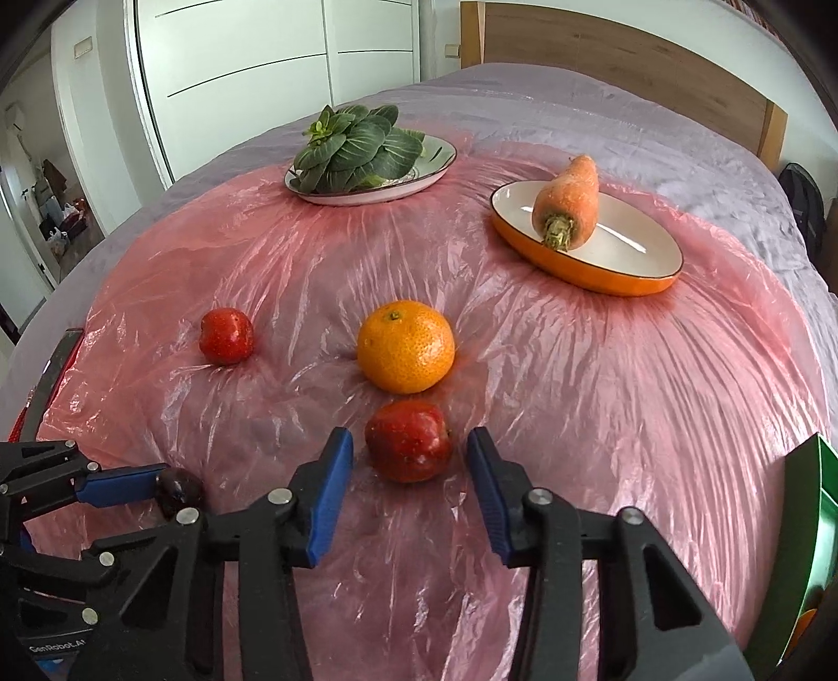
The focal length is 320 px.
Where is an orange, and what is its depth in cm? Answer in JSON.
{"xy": [406, 341], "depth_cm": 13.5}
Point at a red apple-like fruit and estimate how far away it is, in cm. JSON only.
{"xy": [408, 443], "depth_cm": 11.2}
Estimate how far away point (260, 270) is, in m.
0.200
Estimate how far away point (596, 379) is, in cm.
13.5
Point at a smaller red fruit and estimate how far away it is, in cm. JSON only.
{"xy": [225, 327], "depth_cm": 15.5}
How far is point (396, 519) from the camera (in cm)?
10.6
